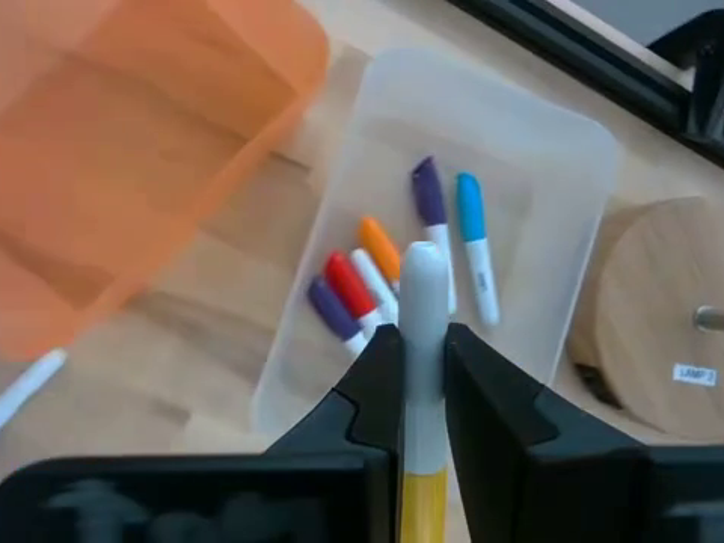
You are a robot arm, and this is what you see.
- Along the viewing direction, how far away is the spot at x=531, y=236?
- approx. 290 mm
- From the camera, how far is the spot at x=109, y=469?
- approx. 37 mm
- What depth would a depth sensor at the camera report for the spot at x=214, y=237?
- approx. 269 mm
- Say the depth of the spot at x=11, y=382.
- approx. 254 mm
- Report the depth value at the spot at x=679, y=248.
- approx. 269 mm
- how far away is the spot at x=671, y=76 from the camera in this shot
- approx. 286 mm
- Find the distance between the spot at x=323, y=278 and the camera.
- approx. 271 mm
